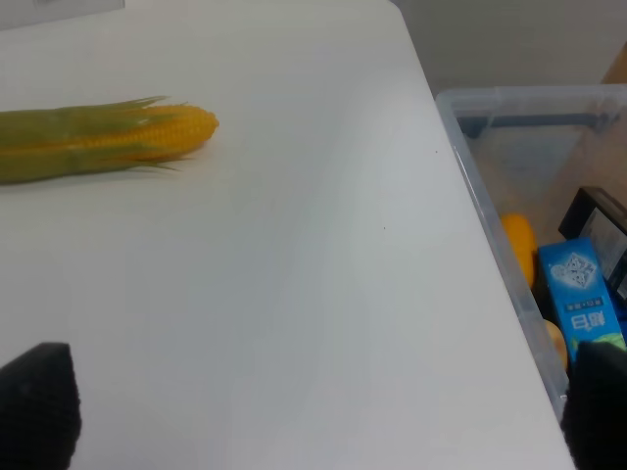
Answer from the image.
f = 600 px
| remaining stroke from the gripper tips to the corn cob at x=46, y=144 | 33.9 cm |
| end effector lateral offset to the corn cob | left by 18.9 cm |
